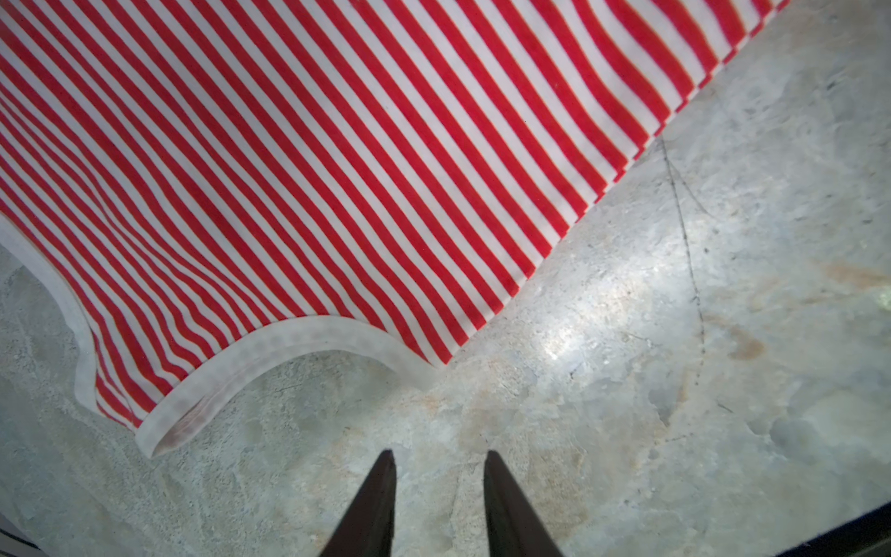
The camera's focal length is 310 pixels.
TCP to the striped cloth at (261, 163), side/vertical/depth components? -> 7.7 centimetres left, 7.1 centimetres up and 8.5 centimetres forward to reach the striped cloth.
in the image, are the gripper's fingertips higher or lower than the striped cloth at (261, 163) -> The gripper's fingertips are lower in the image.
